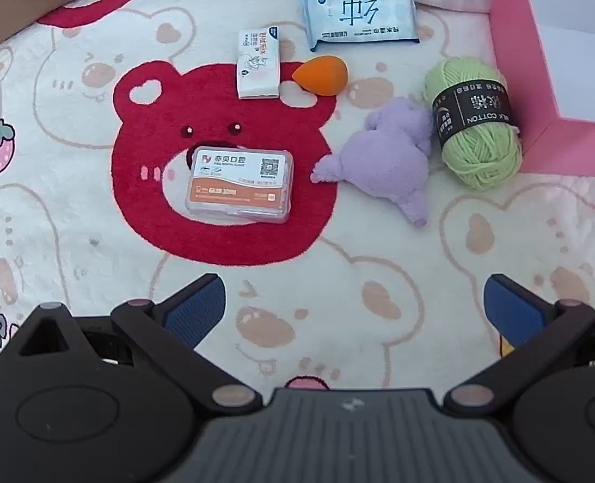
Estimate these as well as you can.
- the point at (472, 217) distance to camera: 0.336 m
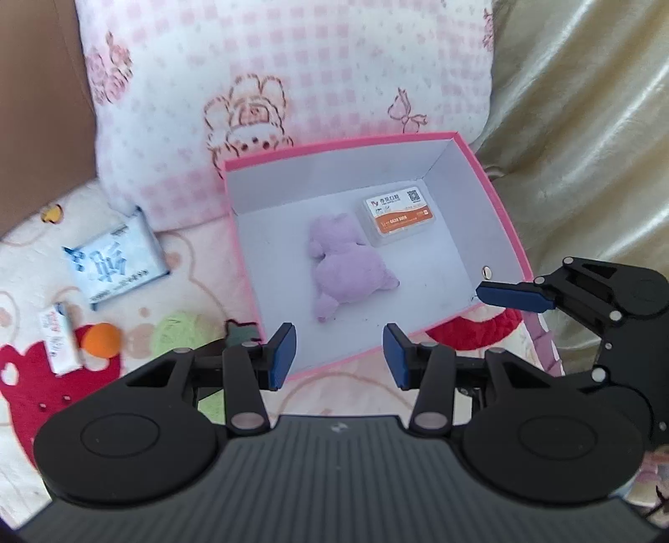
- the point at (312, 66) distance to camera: 0.305 m
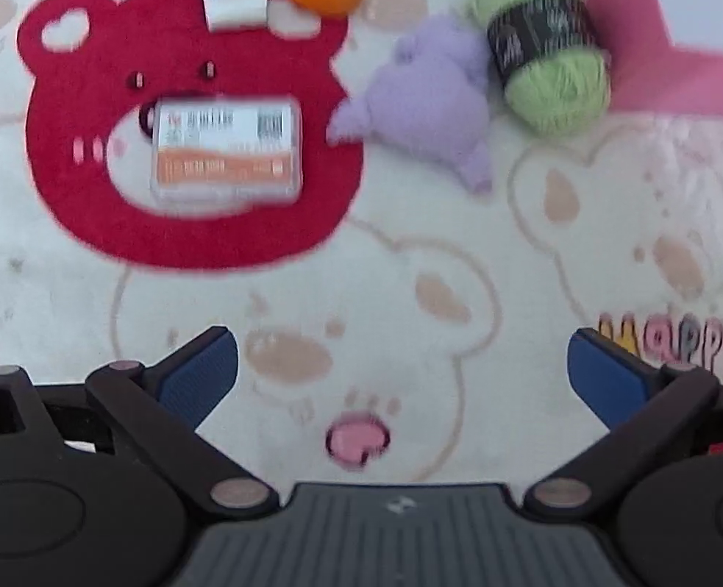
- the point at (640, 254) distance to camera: 0.344 m
